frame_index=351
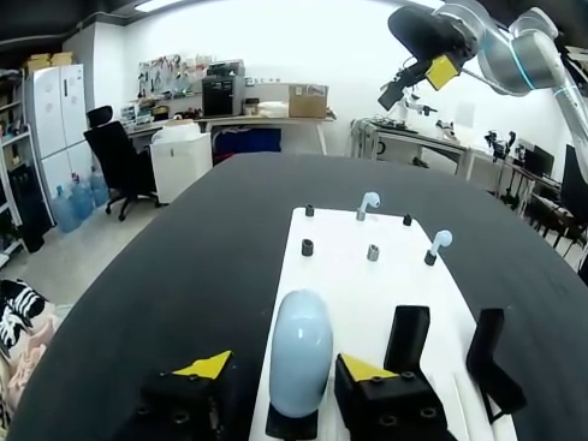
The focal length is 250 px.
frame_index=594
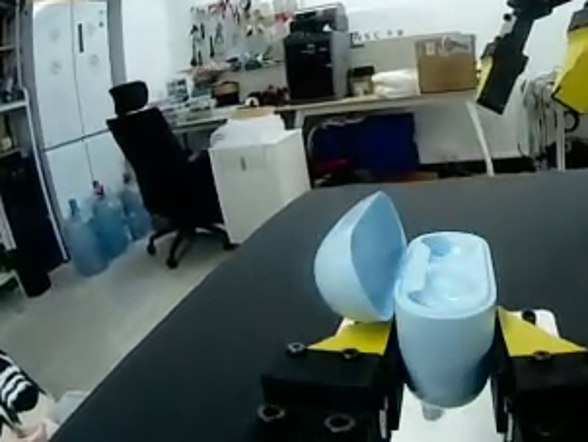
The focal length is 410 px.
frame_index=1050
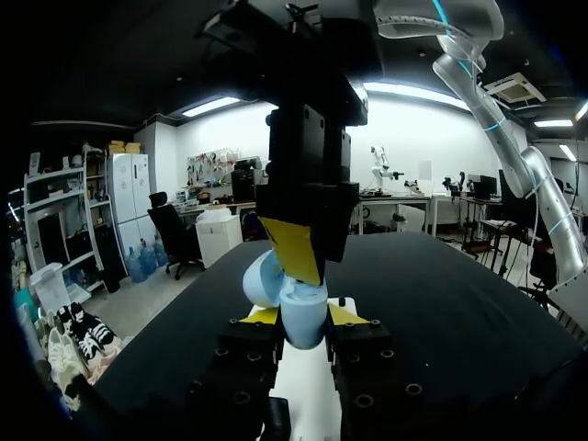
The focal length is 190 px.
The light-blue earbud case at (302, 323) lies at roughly 0.091 metres from the camera.
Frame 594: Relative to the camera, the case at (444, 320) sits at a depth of 0.079 metres.
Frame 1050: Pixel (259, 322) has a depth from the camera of 0.087 metres.
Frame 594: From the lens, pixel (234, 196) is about 2.384 metres away.
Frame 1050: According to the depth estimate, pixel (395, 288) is 0.318 metres from the camera.
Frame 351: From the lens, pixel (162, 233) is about 0.275 metres away.
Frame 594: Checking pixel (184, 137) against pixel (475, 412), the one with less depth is pixel (475, 412).
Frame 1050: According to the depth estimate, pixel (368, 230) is 2.755 metres from the camera.
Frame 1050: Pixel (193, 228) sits 2.161 metres from the camera.
